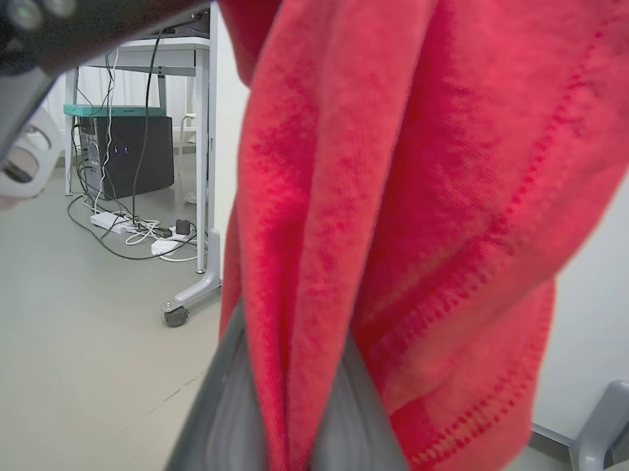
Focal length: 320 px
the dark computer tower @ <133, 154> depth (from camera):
180.6 cm
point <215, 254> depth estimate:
97.4 cm
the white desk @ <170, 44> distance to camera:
91.8 cm
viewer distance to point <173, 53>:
96.1 cm
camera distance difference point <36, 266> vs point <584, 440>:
47.1 cm
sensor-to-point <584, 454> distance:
60.3 cm
